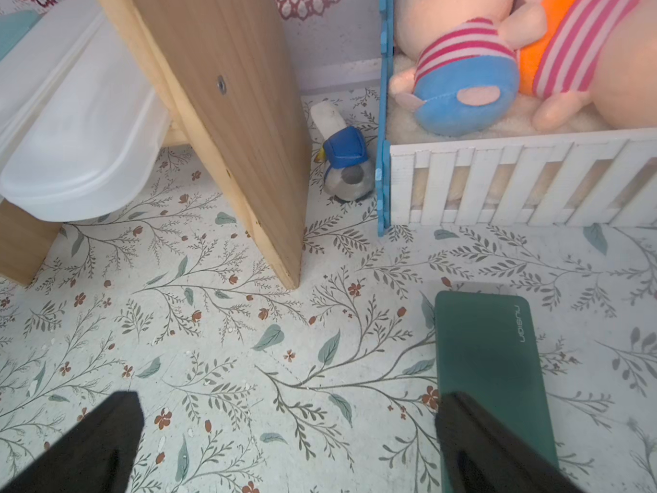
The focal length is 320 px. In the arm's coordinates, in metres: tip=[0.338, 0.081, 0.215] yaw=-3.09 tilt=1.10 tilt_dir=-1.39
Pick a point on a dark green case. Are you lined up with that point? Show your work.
Dark green case: at (489, 364)
Spot straight below the gripper: (355, 452)
Gap right in the picture ≈ 0.109 m
Gap up in the picture ≈ 0.050 m
Picture right, in the arm's axes = (cos(yaw), sin(yaw)) = (cos(-3.09), sin(-3.09)) = (-0.999, -0.052)
Picture up, in the arm's axes = (-sin(yaw), cos(yaw)) = (0.052, -0.999)
Move = gap right × picture right + gap up × picture up = 0.109 × (-0.999, -0.052) + 0.050 × (0.052, -0.999) = (-0.106, -0.056) m
Target = tip + move = (0.338, 0.081) + (-0.106, -0.056) = (0.232, 0.025) m
Distance to move = √((-0.106)² + (-0.056)²) = 0.120 m
Lined up (within 0.02 m)? 0.120 ≥ 0.02, so no
